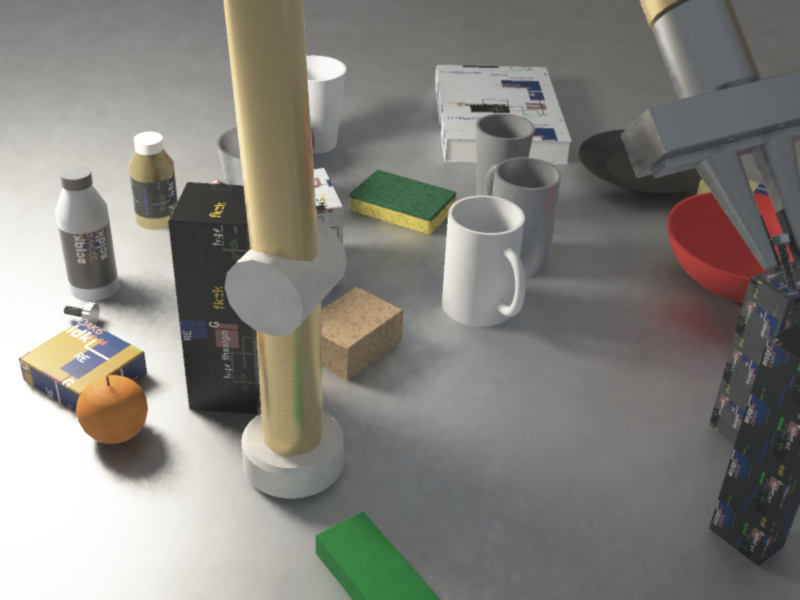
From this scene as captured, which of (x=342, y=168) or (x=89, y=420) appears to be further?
(x=342, y=168)

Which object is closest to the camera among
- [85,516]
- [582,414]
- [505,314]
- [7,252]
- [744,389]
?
[85,516]

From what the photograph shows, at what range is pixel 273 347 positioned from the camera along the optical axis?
787 mm

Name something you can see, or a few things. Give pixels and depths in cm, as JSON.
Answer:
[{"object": "book", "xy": [494, 95], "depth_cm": 144.2}, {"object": "bolt", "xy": [785, 261], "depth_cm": 60.3}]

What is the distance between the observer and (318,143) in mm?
1345

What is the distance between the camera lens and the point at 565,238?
1206mm

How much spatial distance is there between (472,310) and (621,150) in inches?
17.74

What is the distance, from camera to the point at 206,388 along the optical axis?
926 millimetres

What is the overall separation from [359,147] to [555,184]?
371mm

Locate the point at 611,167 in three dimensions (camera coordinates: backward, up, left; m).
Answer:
(-1.344, 0.172, -0.275)

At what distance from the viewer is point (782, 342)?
0.73 m

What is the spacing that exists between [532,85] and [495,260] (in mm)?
540

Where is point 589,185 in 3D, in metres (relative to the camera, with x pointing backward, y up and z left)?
(-1.311, 0.145, -0.241)

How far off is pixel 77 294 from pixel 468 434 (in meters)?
0.44

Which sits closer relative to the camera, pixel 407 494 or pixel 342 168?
pixel 407 494

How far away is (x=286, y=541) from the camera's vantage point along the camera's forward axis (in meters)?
0.82

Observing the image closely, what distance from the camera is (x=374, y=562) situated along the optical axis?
0.78 metres

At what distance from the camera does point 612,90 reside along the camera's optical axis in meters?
1.55
